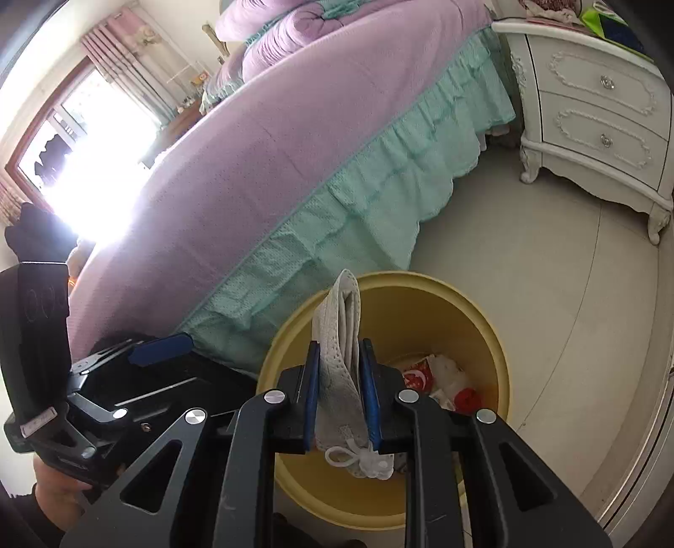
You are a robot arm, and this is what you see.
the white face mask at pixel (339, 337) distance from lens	11.4 cm
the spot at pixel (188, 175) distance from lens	23.3 cm
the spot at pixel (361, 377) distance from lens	10.8 cm
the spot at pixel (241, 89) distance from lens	27.4 cm
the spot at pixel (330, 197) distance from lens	34.5 cm
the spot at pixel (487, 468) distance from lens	4.7 cm
